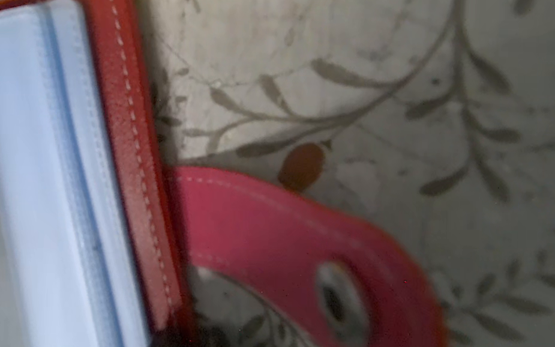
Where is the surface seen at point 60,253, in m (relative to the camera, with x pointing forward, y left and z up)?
(0.083, 0.047, -0.016)

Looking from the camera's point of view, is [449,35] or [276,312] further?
[276,312]

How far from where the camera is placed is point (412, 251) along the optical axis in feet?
0.275

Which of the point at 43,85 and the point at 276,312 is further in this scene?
the point at 276,312

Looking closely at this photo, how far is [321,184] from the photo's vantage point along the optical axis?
83mm

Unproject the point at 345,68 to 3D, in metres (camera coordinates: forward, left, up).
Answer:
(0.076, -0.012, 0.018)

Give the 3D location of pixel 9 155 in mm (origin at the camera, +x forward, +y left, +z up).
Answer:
(79, 58, 3)

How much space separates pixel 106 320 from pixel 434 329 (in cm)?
6.6

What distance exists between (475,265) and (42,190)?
0.277 feet

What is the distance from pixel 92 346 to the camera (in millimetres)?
89

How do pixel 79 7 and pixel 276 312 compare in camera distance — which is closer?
pixel 79 7

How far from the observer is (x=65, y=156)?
7.6 cm

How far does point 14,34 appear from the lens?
0.070m

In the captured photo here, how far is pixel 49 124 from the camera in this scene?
0.244 ft

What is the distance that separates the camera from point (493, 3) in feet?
0.229

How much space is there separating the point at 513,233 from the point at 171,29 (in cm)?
7.1

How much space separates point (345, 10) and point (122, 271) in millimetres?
66

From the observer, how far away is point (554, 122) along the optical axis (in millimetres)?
74

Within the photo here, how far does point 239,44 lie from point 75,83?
3.4 cm

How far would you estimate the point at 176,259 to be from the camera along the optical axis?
3.50 inches

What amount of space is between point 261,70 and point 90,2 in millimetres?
37
